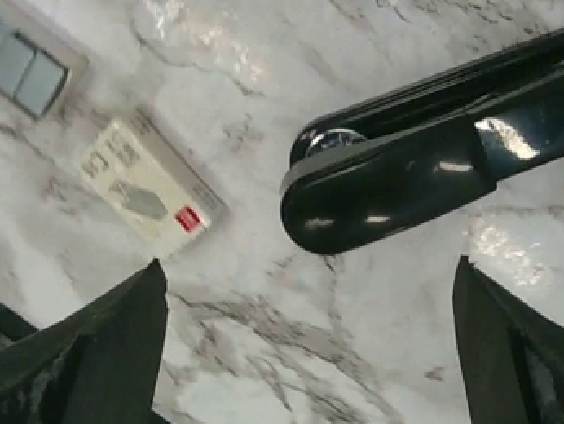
I'm wondering how far the spot at pixel 317,159 is from the spot at pixel 365,361. Give it in centimeters. Just the number.

11.5

how far apart the spot at pixel 132,147 and the spot at pixel 258,229
Give it in centimeters. Just the number.

5.9

In this image, which is closer: the spot at pixel 317,159 or the spot at pixel 132,147?

spot at pixel 317,159

Report the depth value at the spot at pixel 365,361. Give it in centimeters. Just the number.

27.7

